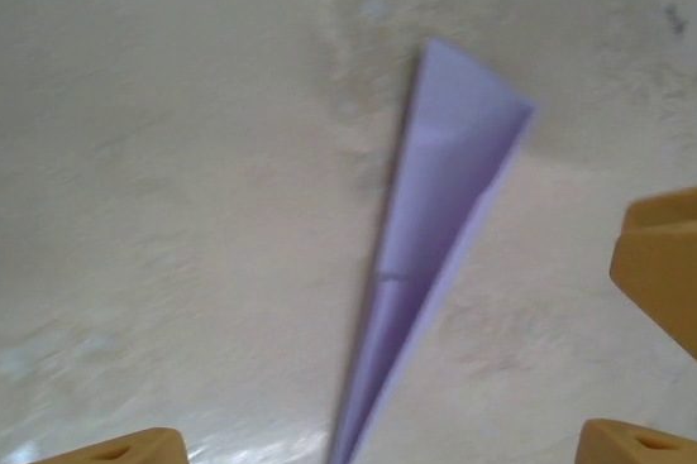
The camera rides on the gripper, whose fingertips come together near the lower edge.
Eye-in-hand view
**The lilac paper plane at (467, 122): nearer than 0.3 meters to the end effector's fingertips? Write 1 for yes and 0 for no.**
1

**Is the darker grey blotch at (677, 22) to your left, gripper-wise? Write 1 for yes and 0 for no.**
0

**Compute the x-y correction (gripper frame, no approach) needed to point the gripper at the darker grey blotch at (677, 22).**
right by 0.221 meters, up by 0.075 meters

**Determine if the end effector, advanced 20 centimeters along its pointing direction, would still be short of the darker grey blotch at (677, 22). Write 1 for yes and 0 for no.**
1

